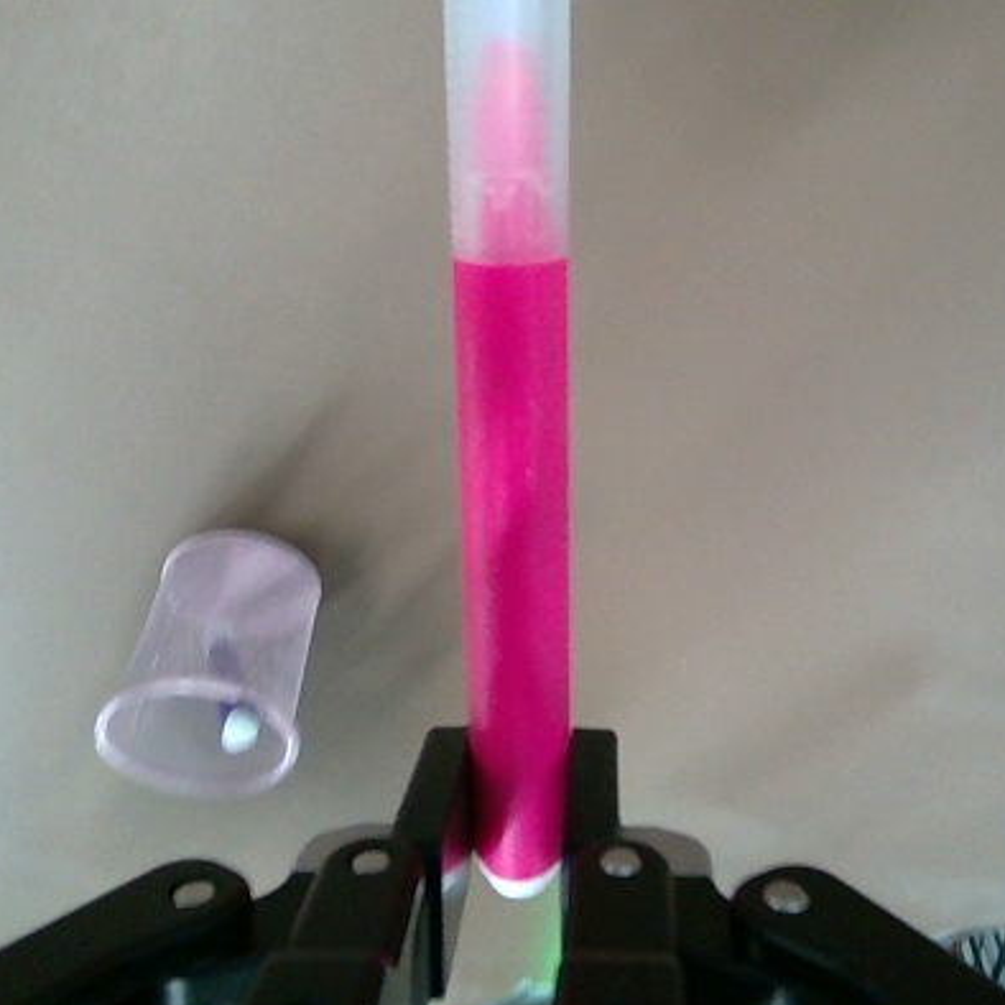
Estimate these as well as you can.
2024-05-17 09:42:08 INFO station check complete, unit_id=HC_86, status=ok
In this picture, how far from the camera is the holder at (223, 669)? (in mm)
Around 443 millimeters.

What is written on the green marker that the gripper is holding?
The marker is pink, not green, and no writing is visible.

how long the holder at (223, 669) is? (in mm)
Around 131 millimeters.

Am I right that the holder at (223, 669) is wider than 100 millimeters? (yes/no)
No.

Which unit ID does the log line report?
The log line reports the unit ID HC_86.

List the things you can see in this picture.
A pink marker with a translucent cap, a clear pinkish cup with a small white and purple item in it, a black gripper, and a bit of something striped at the lower right edge.

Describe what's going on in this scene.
A black two-jaw gripper is holding a pink marker above a plain beige-grey surface. To the left is a see-through, pale pinkish container with something small, white and purple visible inside it. Soft shadows fall across the surface, and a striped object just shows in the bottom right corner.

